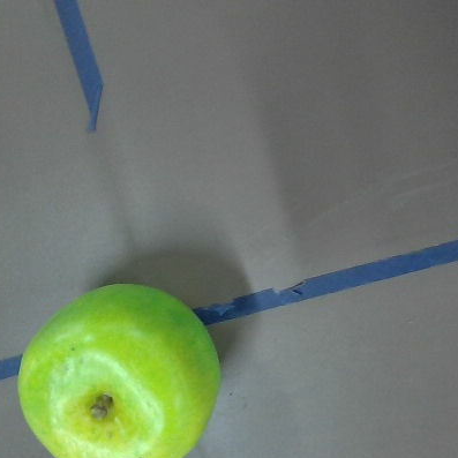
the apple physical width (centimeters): 8.0
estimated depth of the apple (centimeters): 21.0
